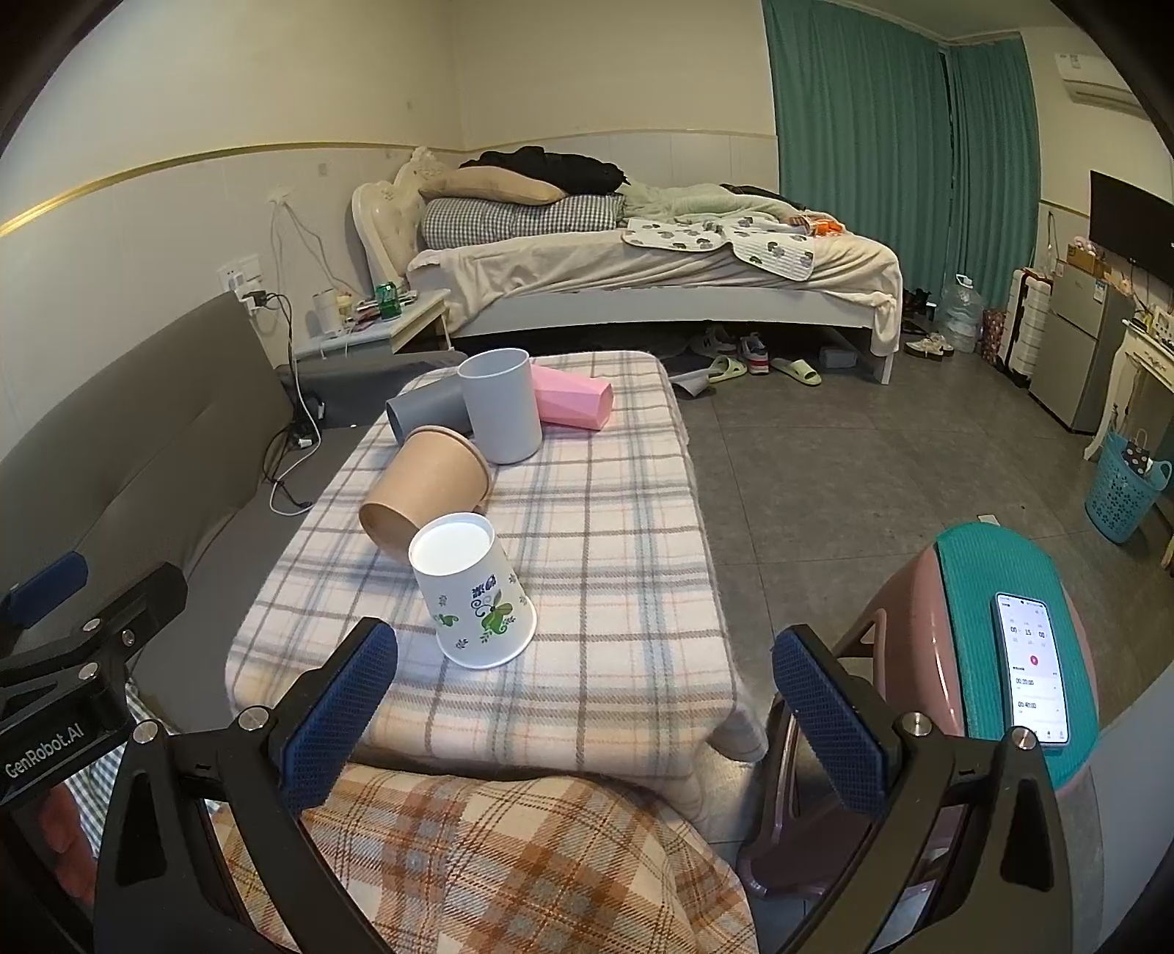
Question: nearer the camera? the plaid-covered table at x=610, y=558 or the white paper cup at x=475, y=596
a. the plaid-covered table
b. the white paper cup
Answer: b

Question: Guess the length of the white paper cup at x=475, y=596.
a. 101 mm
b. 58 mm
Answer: a

